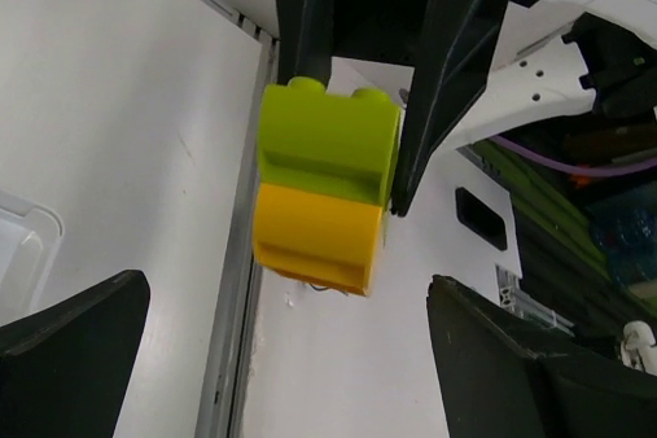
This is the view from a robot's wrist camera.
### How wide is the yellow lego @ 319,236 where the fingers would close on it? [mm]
about 30 mm

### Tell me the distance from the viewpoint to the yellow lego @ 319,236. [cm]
about 12.5 cm

